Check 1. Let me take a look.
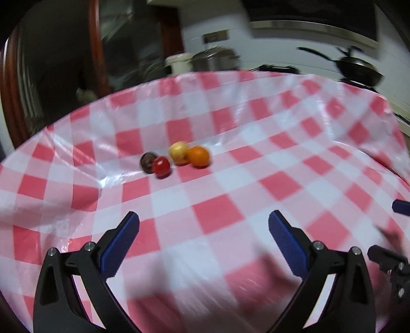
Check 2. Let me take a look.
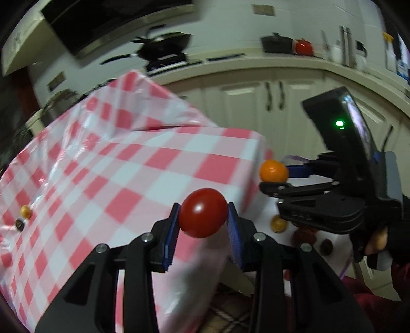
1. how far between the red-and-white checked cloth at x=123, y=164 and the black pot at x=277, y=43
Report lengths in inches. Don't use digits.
forty-one inches
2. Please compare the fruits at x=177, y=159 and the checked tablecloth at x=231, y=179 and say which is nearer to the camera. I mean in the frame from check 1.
the checked tablecloth
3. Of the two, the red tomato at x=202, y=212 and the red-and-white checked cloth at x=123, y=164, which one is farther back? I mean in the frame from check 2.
the red-and-white checked cloth
